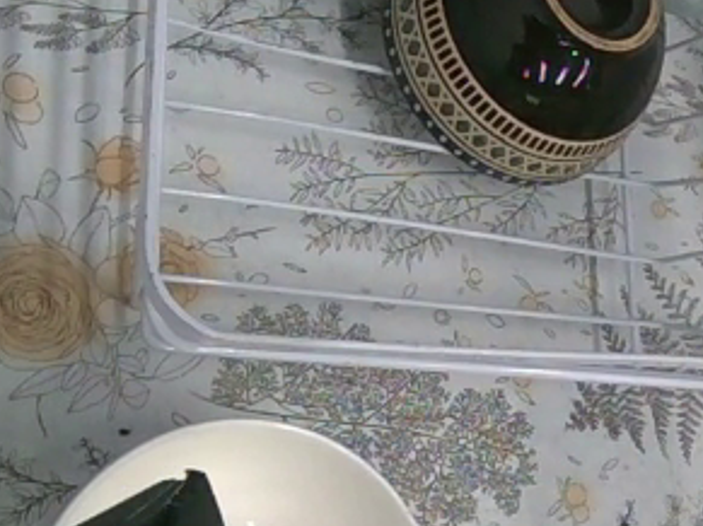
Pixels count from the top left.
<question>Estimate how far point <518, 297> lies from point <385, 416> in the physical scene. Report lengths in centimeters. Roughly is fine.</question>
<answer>Roughly 8 cm in a straight line.</answer>
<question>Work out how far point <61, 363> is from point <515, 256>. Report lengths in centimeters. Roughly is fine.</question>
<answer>Roughly 18 cm.</answer>
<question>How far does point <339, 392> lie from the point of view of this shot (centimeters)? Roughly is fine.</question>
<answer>Close to 38 cm.</answer>
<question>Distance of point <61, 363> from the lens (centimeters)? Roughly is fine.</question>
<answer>35 cm or so.</answer>
